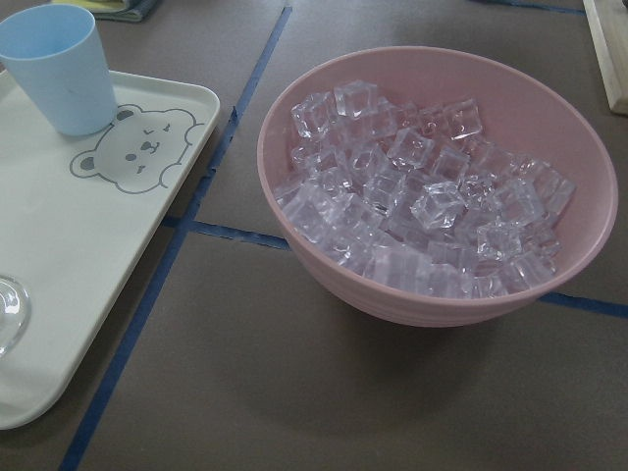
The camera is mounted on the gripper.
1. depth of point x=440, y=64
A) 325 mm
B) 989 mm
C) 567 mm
A
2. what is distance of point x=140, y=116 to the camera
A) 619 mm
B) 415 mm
B
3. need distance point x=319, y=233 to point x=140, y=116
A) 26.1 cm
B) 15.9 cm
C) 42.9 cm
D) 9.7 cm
A
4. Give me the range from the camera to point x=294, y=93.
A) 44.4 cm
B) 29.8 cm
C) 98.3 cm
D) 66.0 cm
B
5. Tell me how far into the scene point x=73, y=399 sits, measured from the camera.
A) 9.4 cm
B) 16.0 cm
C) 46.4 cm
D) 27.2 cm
D
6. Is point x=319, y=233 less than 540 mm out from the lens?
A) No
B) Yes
B
